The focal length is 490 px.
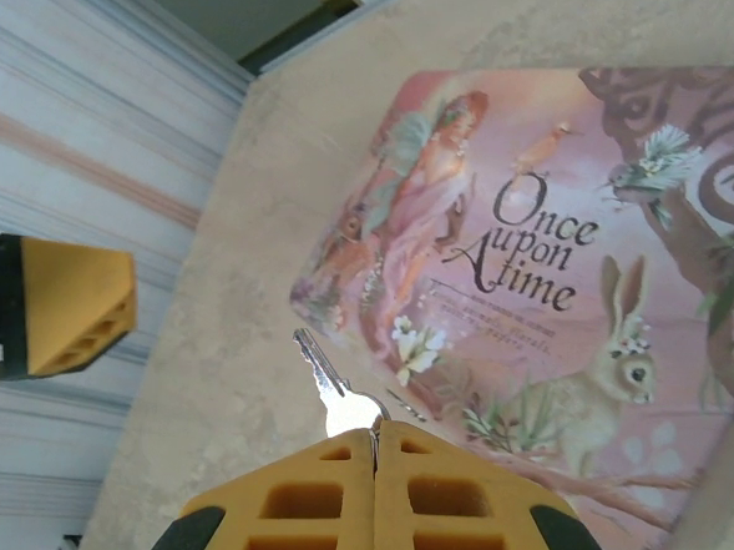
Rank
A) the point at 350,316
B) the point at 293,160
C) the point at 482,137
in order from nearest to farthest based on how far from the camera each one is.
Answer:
the point at 482,137
the point at 350,316
the point at 293,160

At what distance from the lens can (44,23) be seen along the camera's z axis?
2.123 feet

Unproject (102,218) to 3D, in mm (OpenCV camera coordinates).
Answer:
(-377, -80, 702)

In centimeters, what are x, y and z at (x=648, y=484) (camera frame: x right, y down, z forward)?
(8.8, 6.5, 15.0)

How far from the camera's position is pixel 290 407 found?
0.423m

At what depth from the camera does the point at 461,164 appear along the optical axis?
262 mm

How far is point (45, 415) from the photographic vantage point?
0.651 metres

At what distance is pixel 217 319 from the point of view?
1.894 ft

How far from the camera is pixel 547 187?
21.9 cm

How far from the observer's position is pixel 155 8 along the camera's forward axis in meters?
0.734

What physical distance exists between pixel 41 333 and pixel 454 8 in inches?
17.66

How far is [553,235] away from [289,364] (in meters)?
0.300

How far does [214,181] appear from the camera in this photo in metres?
0.747

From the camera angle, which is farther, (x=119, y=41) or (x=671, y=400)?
(x=119, y=41)

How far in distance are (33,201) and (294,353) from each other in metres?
0.453

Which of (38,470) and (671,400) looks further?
(38,470)

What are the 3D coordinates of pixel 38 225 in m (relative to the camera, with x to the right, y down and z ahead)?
(-0.434, -0.066, 0.649)

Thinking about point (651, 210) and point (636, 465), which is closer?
point (636, 465)

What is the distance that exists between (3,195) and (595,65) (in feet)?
2.245

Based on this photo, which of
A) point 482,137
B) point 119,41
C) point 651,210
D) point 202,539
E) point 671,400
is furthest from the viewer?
point 119,41

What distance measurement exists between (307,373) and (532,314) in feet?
0.865

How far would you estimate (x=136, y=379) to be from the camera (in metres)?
0.728

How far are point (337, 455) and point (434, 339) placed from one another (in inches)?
6.14
